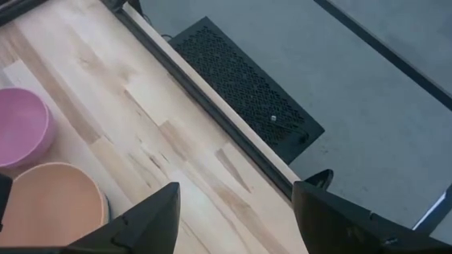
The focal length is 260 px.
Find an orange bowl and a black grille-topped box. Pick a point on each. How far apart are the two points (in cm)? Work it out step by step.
Orange bowl: at (63, 199), depth: about 43.8 cm
Black grille-topped box: at (285, 125), depth: about 84.7 cm
Offset in the image plane: about 51.4 cm
Depth offset = 84.7 - 43.8 = 40.9 cm
Distance = sqrt(offset in the image plane^2 + depth offset^2) = sqrt(51.4^2 + 40.9^2) = 65.7 cm
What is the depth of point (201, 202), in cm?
49.3
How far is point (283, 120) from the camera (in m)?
0.853
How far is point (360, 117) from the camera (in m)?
1.540
